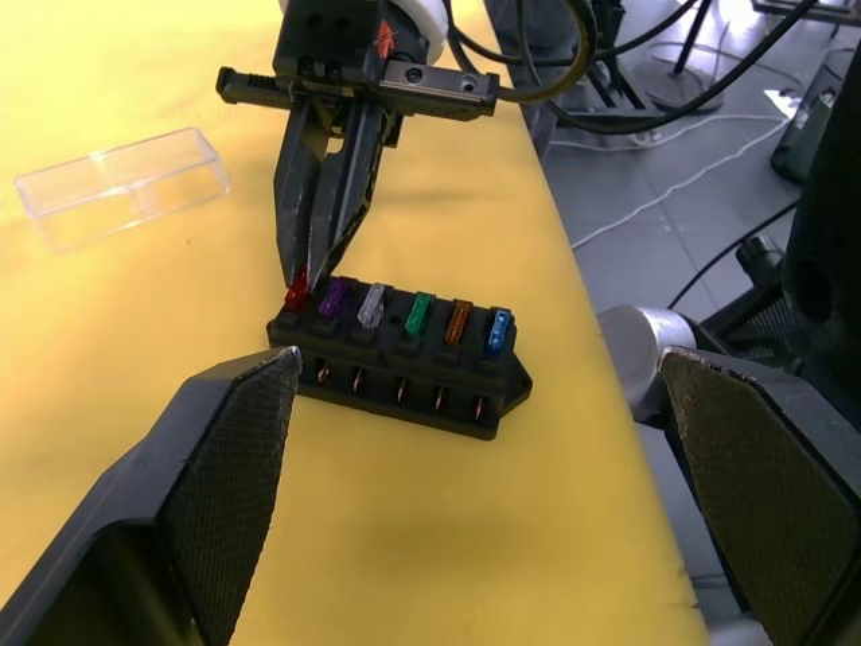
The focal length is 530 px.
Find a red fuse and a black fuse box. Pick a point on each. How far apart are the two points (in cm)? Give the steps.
Red fuse: at (293, 299), depth ≈ 20.1 cm
Black fuse box: at (384, 370), depth ≈ 19.2 cm
Difference in the image plane ≈ 4.4 cm
Depth difference = 20.1 − 19.2 = 0.9 cm
Total distance = √(difference in the image plane² + depth difference²) = √(4.4² + 0.9²) = 4.5 cm
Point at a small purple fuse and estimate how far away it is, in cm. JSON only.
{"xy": [332, 303], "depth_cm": 20.0}
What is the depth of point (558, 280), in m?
0.265
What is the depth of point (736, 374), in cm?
8.0
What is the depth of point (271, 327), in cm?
20.2
